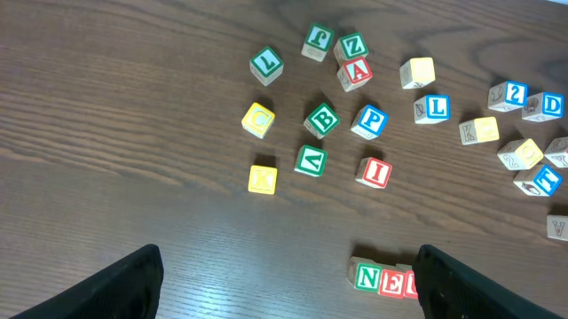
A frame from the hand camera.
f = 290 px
- Scanning the photo from right to left, which object comes up first: the yellow cube at x=257, y=120 or the red-faced cube at x=374, y=173?
- the red-faced cube
- Which way, leftward or rightward in the camera's view, must the yellow cube at x=257, y=120 be slid to knock into the red-faced cube at x=374, y=173?
- rightward
